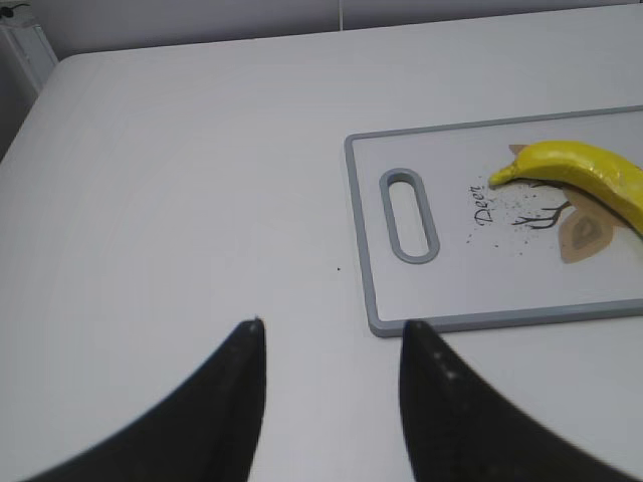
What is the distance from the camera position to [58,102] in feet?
2.02

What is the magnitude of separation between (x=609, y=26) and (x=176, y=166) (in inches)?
21.53

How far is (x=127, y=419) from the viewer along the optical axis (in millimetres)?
349

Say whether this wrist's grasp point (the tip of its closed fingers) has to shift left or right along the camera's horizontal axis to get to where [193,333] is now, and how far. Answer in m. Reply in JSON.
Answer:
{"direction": "left", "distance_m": 0.104}

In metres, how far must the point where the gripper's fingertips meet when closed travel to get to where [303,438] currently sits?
0.24

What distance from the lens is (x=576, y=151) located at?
0.43m

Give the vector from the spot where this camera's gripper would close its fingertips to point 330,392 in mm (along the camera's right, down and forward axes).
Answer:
(2, 84, 228)

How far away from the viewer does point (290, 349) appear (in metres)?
0.37

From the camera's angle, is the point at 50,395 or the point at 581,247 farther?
the point at 581,247

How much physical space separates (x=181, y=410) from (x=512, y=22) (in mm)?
685

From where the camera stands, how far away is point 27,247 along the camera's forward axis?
0.46 m

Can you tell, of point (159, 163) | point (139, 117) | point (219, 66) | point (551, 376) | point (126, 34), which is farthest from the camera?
point (126, 34)

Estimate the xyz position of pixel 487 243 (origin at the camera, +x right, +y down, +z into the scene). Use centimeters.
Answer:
(13.7, 1.4, 41.3)

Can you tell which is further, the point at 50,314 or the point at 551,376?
the point at 50,314

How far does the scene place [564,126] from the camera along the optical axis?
50.0 centimetres

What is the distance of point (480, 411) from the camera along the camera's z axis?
79 mm

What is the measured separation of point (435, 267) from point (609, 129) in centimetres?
24.6

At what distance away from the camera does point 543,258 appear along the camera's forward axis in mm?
399

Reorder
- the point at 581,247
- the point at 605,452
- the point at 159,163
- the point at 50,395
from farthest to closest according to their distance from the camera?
the point at 159,163, the point at 581,247, the point at 50,395, the point at 605,452

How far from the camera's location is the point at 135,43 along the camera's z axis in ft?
2.29

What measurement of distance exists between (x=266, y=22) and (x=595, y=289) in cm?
52.8

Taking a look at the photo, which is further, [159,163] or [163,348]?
[159,163]

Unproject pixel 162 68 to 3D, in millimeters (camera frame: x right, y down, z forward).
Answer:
(-210, -205, 644)

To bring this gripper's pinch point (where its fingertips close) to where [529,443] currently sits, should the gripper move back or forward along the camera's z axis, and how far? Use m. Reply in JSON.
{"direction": "back", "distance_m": 0.050}

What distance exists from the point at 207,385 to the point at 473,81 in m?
0.55

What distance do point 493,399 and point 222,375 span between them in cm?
4.8

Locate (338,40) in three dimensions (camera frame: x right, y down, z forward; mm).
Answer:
(19, -245, 651)
